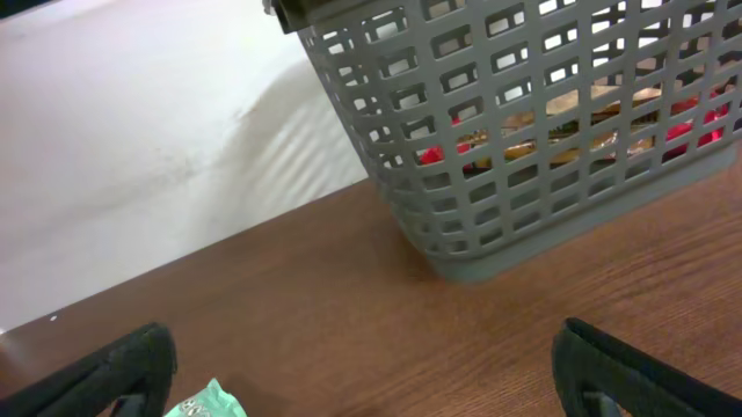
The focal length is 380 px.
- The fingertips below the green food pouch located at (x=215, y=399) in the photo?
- No.
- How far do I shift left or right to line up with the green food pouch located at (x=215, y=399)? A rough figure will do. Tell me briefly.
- 127 mm to the left, more or less.
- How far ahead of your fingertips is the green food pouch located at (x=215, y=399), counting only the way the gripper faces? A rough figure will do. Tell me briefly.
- 134 mm forward.
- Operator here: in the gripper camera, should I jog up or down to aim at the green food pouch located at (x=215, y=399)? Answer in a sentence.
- The answer is down.
